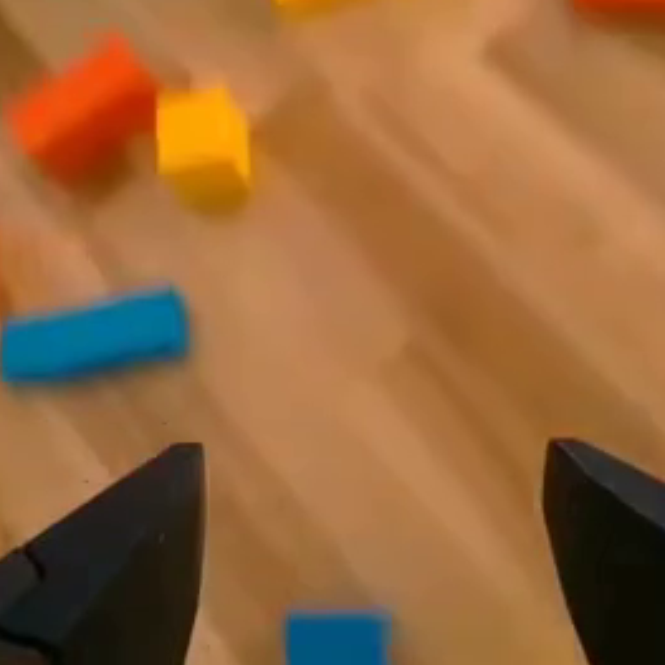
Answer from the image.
After exchanging the two side halves of this picture, would the right half contain the small yellow cube at 203,132?
yes
To shove the small yellow cube at 203,132 toward the middle of the image, which side of it do you press on, right or left?
left
